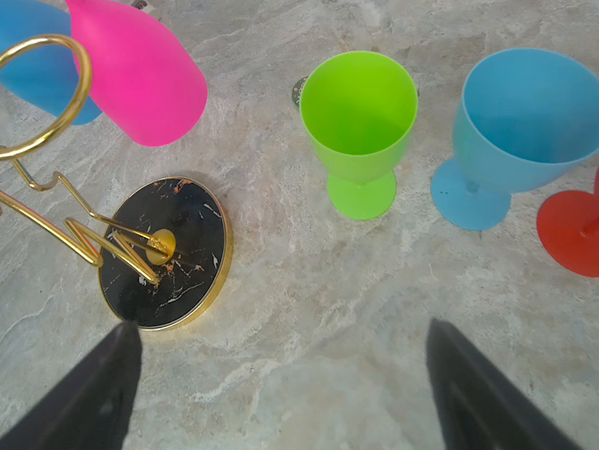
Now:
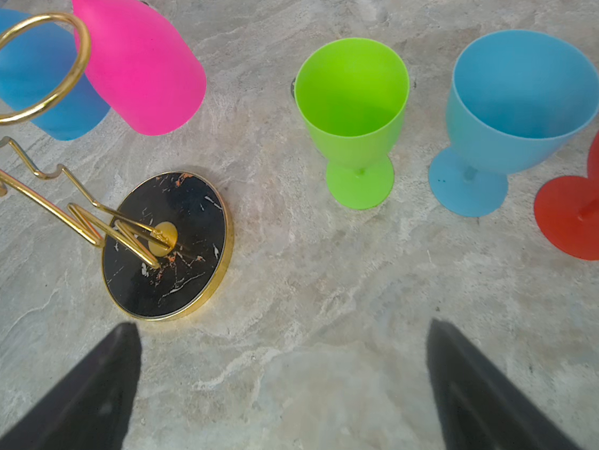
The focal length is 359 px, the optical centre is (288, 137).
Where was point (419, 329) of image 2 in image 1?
[420, 343]
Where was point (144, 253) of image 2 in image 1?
[141, 265]
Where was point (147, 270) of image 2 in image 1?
[144, 280]
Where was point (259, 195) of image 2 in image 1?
[259, 203]
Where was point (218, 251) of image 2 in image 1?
[217, 260]
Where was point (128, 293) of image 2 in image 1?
[125, 302]
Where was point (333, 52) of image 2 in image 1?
[339, 65]
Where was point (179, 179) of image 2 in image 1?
[178, 185]
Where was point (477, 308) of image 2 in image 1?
[478, 323]
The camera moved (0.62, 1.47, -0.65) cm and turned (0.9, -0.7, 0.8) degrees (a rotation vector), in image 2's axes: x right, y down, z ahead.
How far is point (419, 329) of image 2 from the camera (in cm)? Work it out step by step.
In image 1: (420, 343)
Lens distortion: small, but non-square pixels can throw off triangulation
Depth ~ 33.3 cm
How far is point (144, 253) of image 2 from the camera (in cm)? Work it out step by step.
In image 1: (141, 265)
Lens distortion: small, but non-square pixels can throw off triangulation
Depth ~ 34.5 cm
